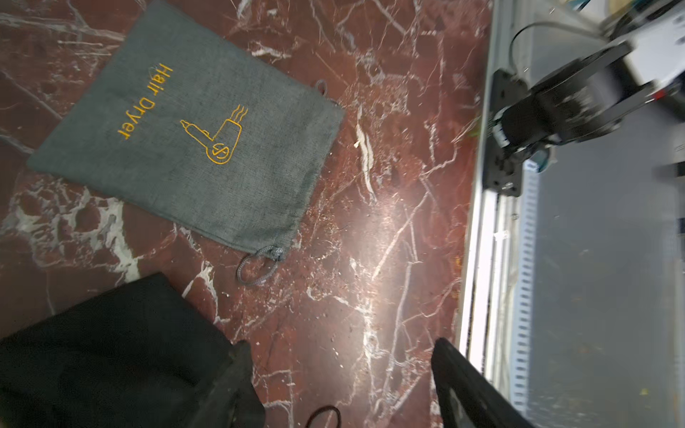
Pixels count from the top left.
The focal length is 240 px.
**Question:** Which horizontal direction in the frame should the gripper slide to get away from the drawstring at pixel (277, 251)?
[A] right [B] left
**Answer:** A

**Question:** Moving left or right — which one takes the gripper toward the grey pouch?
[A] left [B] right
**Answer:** A

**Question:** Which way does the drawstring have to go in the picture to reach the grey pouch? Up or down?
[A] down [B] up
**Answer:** B

